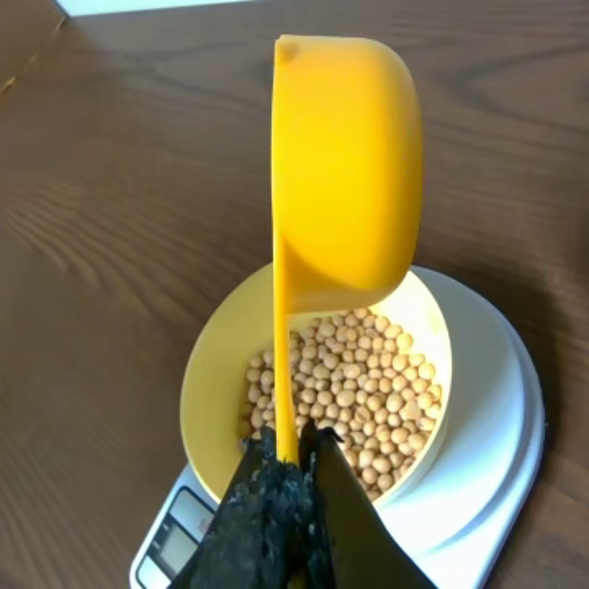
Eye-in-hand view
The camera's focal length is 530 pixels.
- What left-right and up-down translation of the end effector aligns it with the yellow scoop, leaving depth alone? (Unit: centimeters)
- 1.4 cm right, 5.1 cm up.
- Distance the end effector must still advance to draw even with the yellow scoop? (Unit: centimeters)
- 2.9 cm.
